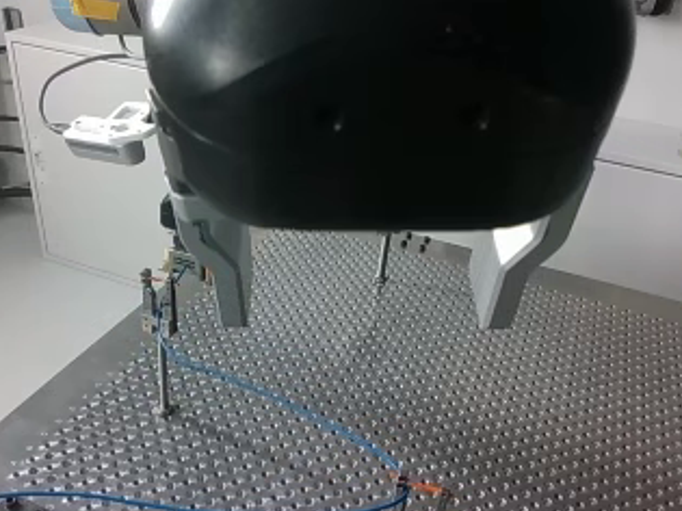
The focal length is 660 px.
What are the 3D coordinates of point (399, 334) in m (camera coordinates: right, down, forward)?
(0.073, 0.099, 0.827)

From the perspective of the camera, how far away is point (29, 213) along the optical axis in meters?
2.340

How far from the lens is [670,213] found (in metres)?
1.337

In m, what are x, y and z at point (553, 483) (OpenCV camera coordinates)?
(0.205, 0.222, 0.645)

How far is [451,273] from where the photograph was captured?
0.963m

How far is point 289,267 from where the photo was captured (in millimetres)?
936

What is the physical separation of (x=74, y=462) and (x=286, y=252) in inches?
17.76

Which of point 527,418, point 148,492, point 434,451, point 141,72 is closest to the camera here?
point 148,492

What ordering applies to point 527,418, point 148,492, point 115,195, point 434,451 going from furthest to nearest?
point 115,195
point 527,418
point 434,451
point 148,492

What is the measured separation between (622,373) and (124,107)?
0.635 m

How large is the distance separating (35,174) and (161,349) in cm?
154.0

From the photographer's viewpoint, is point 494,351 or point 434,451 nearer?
point 434,451

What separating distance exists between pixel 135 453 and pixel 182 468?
50 mm

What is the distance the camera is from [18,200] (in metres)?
2.398

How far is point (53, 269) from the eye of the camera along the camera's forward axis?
2056mm

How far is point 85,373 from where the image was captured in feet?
2.316

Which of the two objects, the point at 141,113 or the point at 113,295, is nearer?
the point at 141,113

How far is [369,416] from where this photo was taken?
69.6 centimetres

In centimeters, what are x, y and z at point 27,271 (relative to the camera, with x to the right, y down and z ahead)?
(-98.6, 5.1, 203.5)

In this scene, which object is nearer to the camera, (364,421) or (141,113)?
(141,113)

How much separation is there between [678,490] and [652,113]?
1096 mm

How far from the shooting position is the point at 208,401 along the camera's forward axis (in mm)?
690

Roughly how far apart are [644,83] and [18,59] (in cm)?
157.0
